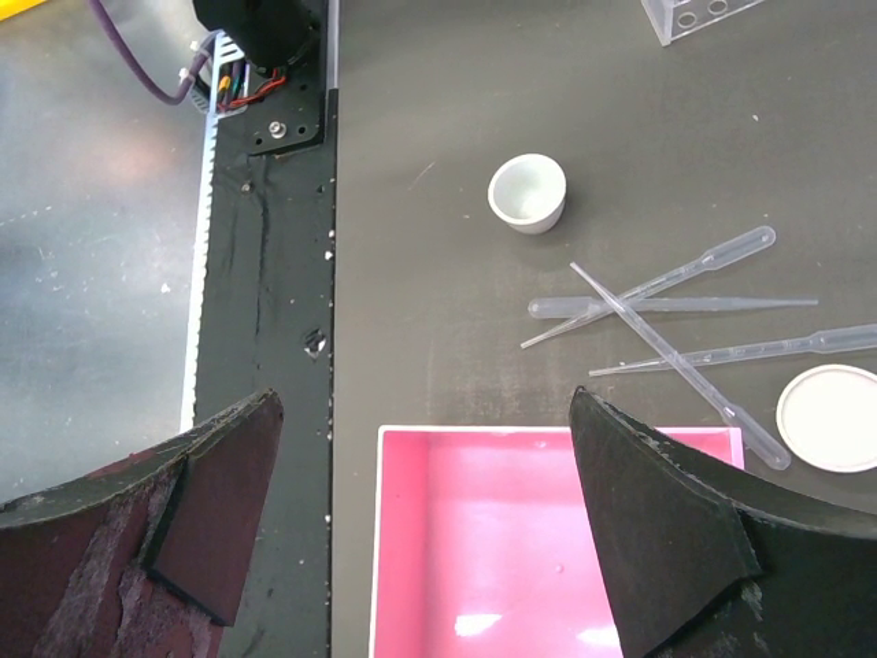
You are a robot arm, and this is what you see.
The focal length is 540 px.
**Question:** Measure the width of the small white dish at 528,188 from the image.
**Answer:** I'd say 45 mm.

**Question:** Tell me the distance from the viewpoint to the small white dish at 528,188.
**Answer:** The small white dish at 528,188 sits about 339 mm away.

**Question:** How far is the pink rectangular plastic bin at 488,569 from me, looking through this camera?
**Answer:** Roughly 311 mm.

